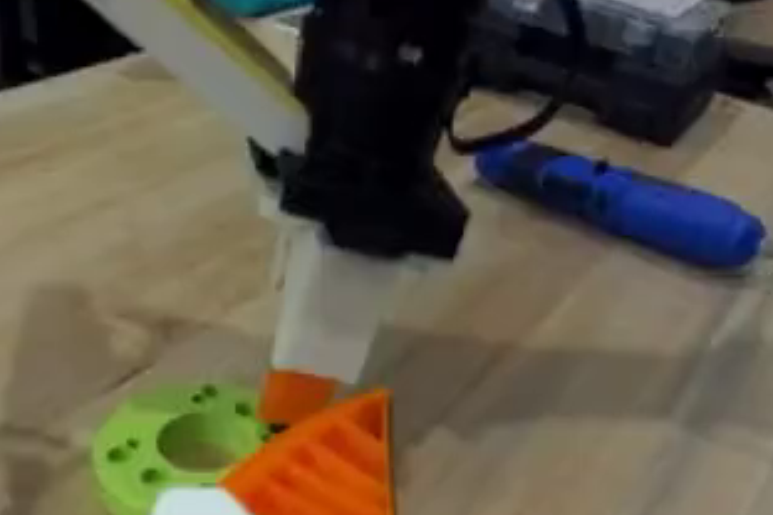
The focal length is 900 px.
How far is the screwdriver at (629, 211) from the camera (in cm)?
60.4
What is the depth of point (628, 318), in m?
0.552
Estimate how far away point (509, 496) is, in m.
0.411
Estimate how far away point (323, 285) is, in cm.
31.7
